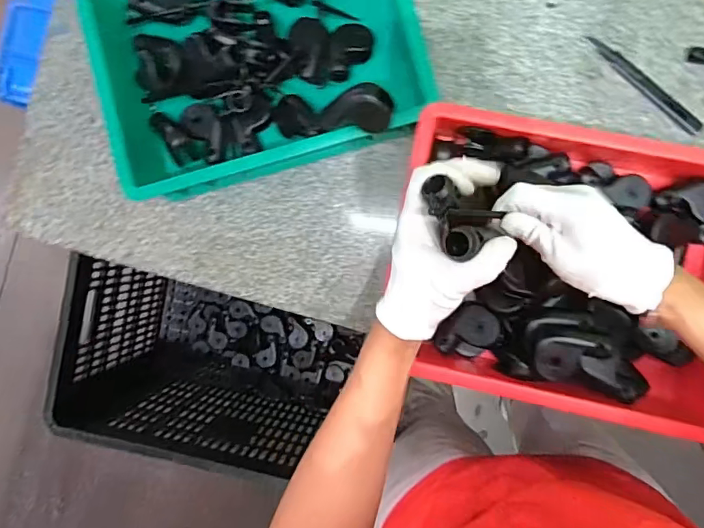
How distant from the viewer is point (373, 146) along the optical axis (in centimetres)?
55.0

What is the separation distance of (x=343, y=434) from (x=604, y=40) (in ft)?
1.610

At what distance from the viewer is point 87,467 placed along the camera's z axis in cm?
144.4

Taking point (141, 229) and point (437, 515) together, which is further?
point (141, 229)

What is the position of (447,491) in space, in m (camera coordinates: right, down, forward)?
(0.096, 0.226, 0.508)

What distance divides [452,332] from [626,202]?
0.215 meters

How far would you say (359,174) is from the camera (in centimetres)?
55.7

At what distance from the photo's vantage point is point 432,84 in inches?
18.69

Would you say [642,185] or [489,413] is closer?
[642,185]

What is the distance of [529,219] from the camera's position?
0.350 meters

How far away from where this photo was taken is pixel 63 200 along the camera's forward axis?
59.9cm

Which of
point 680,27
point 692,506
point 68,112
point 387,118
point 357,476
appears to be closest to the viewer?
point 357,476

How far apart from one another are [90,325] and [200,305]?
0.226m

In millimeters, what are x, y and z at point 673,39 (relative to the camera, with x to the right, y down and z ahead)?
(349, -244, 502)

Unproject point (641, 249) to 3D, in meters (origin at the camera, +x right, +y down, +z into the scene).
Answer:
(0.205, -0.011, 0.341)

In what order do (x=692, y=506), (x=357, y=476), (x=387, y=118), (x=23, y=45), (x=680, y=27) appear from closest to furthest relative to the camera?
(x=357, y=476), (x=387, y=118), (x=680, y=27), (x=23, y=45), (x=692, y=506)

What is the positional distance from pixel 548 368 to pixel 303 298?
0.893 feet

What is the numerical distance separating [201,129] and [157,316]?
2.027 feet

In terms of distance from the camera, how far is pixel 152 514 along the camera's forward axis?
1.447 m

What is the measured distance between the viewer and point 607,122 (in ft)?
1.705

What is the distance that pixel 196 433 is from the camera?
0.862 m

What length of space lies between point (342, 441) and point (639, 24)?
0.524 m

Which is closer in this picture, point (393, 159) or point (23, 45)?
point (393, 159)
